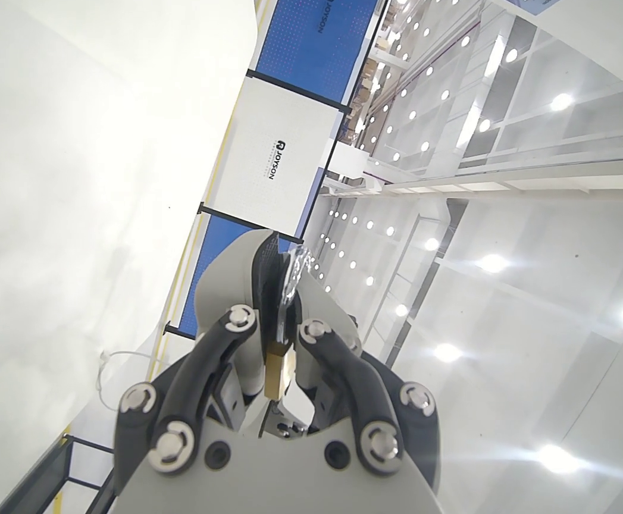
- the spot at pixel 583,407 depth from viewpoint: 19.2 ft.
- range the spot at pixel 33,448 to the spot at pixel 71,487: 10.1 ft.
- the spot at pixel 558,74 depth value: 25.8 ft.
- the spot at pixel 33,448 distance to camera: 0.8 ft.
